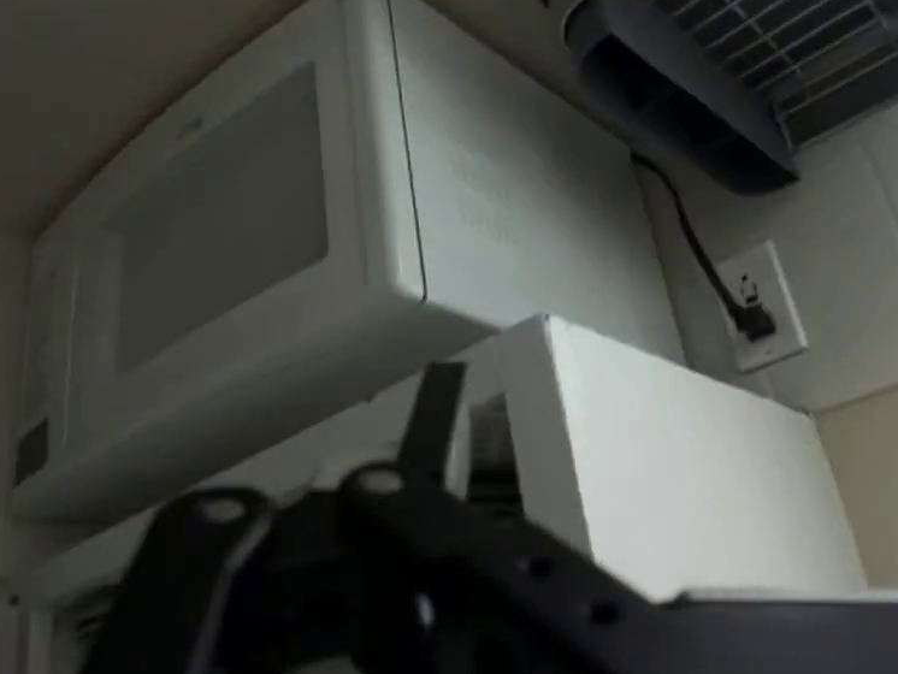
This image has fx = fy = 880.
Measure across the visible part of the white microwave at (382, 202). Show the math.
Real span: about 61.0 cm
Opposite edges: (31, 301), (612, 138)
Span in the image = sqrt((612 - 31)^2 + (301 - 138)^2) = 603 px
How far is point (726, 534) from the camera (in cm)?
55.5
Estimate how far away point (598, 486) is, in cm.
45.9
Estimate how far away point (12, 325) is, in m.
0.90
